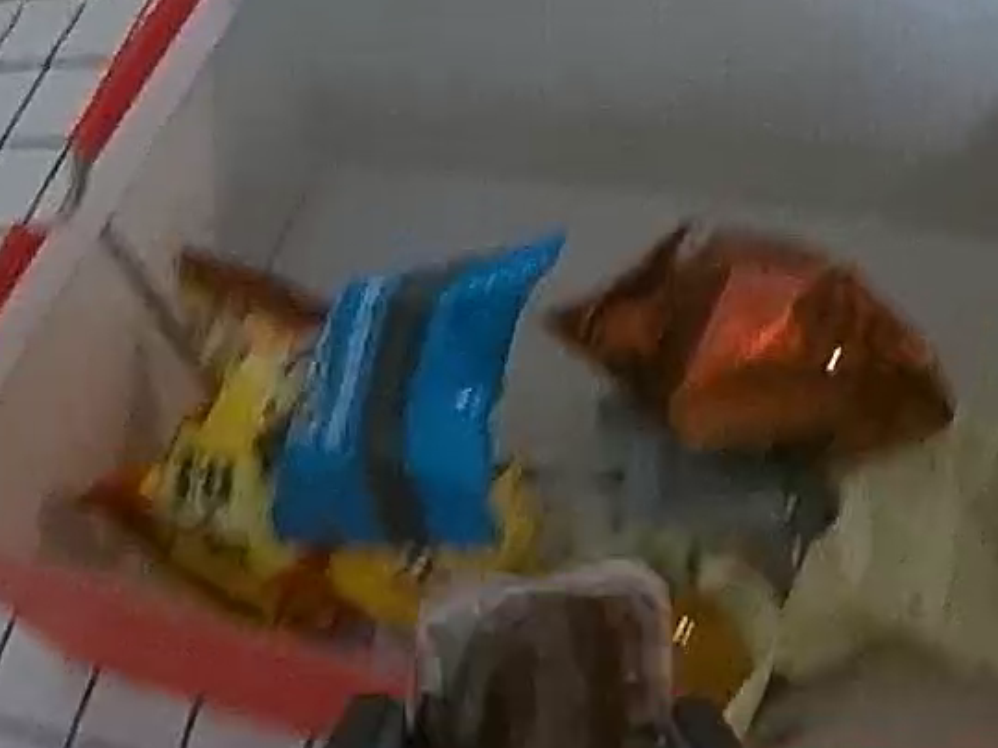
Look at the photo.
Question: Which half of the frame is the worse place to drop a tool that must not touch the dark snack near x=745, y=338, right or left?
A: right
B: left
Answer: A: right

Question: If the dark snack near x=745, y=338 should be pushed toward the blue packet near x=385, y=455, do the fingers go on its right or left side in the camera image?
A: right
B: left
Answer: A: right

